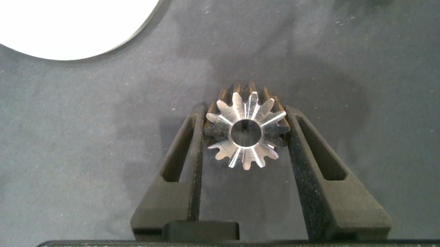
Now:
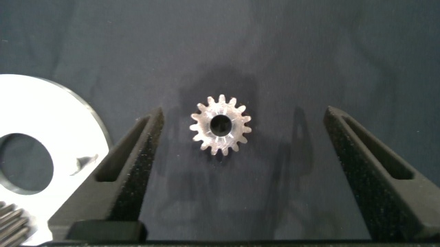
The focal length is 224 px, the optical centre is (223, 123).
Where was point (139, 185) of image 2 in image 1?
on the gripper
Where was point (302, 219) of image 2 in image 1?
[410, 148]
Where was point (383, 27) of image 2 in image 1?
out of view
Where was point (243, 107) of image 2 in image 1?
moved
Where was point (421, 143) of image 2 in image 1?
out of view
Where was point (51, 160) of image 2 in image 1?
out of view
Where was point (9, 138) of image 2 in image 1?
out of view
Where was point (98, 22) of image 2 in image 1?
out of view
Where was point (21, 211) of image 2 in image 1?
out of view
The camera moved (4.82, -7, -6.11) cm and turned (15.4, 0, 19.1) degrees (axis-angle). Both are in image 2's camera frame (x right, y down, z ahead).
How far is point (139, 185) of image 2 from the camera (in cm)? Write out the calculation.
In image 1: it moves with the camera, so can't triangulate
Depth by eye ~ 9.1 cm
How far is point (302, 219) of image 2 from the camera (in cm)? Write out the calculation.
In image 1: (410, 148)
Lens distortion: small
With the camera's turn undone = (410, 148) rotated by (-15.4, 0, -19.1) degrees = (423, 144)
Shift in x = 423 - 302 = 121 px
Pixels from centre = 423 - 223 = 200 px
Depth = (focal length * move right - pixels from centre * move ahead) / shift = (224 * 4.82 - 200 * (-6.11)) / 121 = (1079.68 - (-1222)) / 121 = 2301.68 / 121 = 19.0 cm
